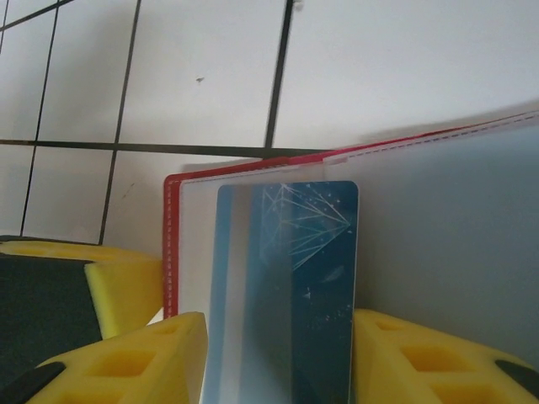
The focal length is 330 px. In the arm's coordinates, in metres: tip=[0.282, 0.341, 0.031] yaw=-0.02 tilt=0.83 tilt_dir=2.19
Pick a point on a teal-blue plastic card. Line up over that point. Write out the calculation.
Teal-blue plastic card: pixel (286, 268)
Spot straight below the gripper: (281, 326)
Offset right in the picture ≈ 0.002 m
Offset up in the picture ≈ 0.017 m
Picture right, in the arm's axes = (cos(yaw), sin(yaw)) = (cos(-0.02), sin(-0.02)) = (1.000, -0.020)
Picture up, in the arm's axes = (-sin(yaw), cos(yaw)) = (0.020, 1.000)
Move = offset right × picture right + offset up × picture up = 0.002 × (1.000, -0.020) + 0.017 × (0.020, 1.000) = (0.002, 0.017) m
Goal = tip + move = (0.282, 0.341) + (0.002, 0.017) = (0.284, 0.358) m
Length of the move = √(0.002² + 0.017²) = 0.017 m
Lined up to begin with (within 0.02 m)? 0.017 < 0.02, so yes
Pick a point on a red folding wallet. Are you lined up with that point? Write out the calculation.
Red folding wallet: pixel (173, 245)
Spot straight below the gripper: (281, 326)
Offset right in the picture ≈ -0.063 m
Offset up in the picture ≈ 0.027 m
Picture right, in the arm's axes = (cos(yaw), sin(yaw)) = (cos(-0.02), sin(-0.02)) = (1.000, -0.020)
Picture up, in the arm's axes = (-sin(yaw), cos(yaw)) = (0.020, 1.000)
Move = offset right × picture right + offset up × picture up = -0.063 × (1.000, -0.020) + 0.027 × (0.020, 1.000) = (-0.062, 0.028) m
Goal = tip + move = (0.282, 0.341) + (-0.062, 0.028) = (0.220, 0.369) m
Length of the move = √((-0.062)² + 0.028²) = 0.068 m
Lined up (within 0.02 m)? 0.068 ≥ 0.02, so no
